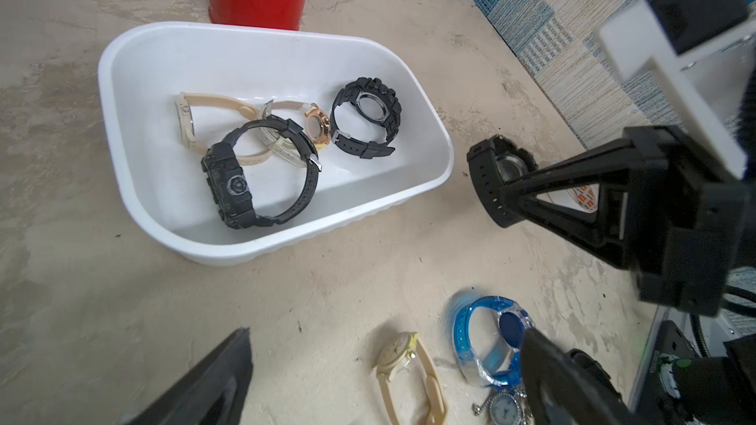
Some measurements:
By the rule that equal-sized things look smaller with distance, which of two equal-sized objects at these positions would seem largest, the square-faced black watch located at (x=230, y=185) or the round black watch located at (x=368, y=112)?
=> the square-faced black watch
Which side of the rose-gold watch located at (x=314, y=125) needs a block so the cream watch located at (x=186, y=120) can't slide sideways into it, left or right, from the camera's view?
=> left
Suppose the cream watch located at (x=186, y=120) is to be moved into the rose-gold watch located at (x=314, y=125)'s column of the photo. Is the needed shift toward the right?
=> yes
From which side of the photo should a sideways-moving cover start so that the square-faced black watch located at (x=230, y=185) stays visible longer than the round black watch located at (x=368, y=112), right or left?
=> right
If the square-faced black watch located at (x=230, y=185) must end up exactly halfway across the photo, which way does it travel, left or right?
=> right
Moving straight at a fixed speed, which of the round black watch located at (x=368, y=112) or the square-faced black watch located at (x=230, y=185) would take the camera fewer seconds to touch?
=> the square-faced black watch
